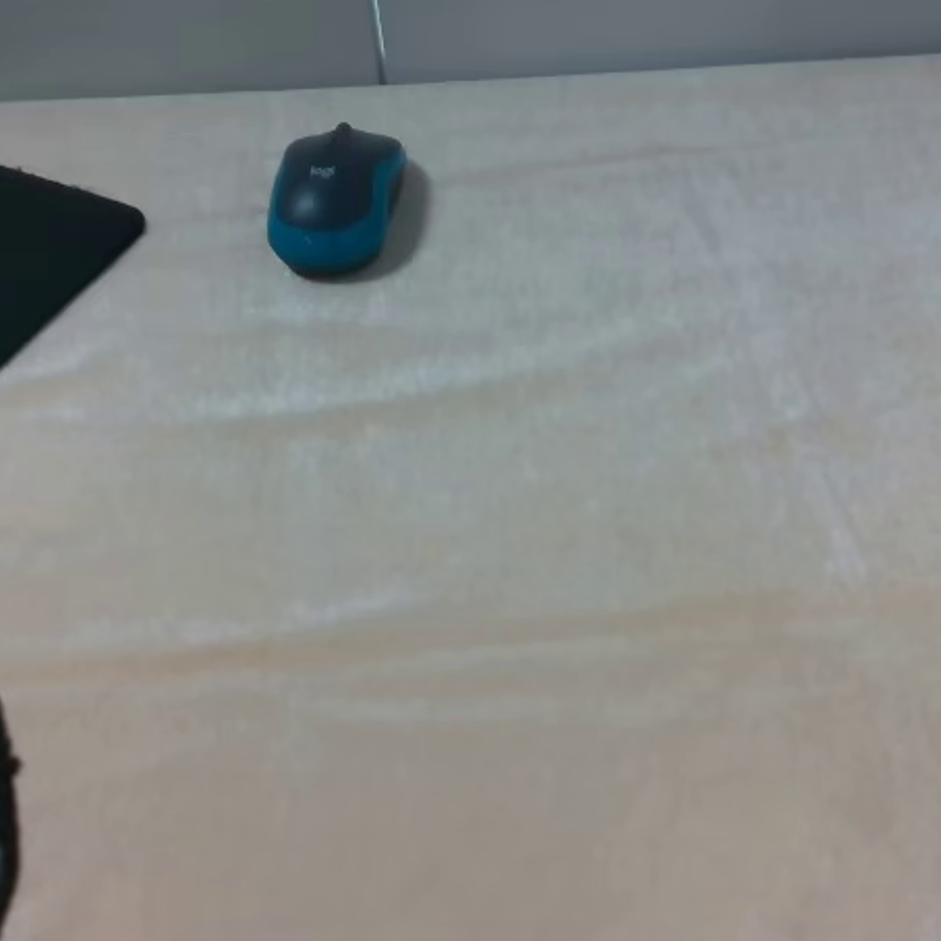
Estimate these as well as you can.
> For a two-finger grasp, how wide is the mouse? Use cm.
5 centimeters
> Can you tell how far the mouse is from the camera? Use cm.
55 centimeters
